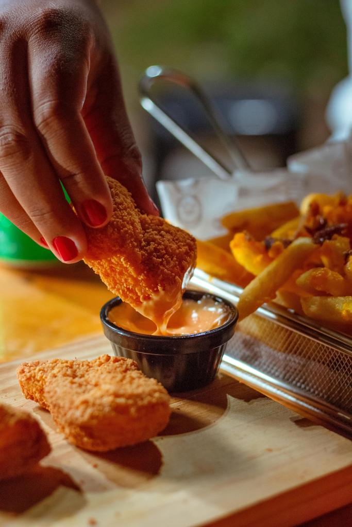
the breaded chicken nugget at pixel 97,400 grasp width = 0.037 metres
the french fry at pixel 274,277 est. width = 0.011 metres
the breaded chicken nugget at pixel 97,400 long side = 0.061 metres
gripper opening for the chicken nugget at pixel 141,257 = 0.040 metres
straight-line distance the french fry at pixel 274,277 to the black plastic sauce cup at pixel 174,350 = 0.066 metres
